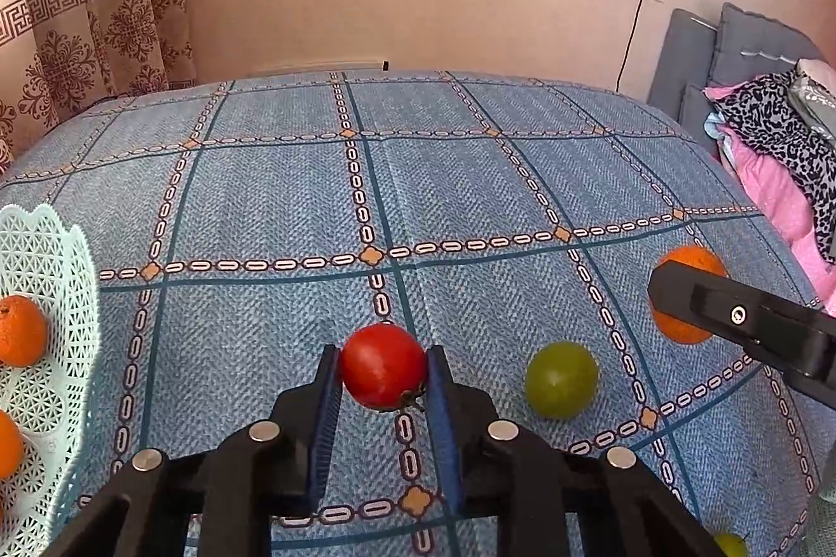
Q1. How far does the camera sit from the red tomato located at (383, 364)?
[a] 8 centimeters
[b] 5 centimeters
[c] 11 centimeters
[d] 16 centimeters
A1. c

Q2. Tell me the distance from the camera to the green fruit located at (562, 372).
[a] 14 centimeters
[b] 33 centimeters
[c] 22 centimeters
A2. a

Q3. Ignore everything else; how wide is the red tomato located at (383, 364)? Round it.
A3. 3 centimeters

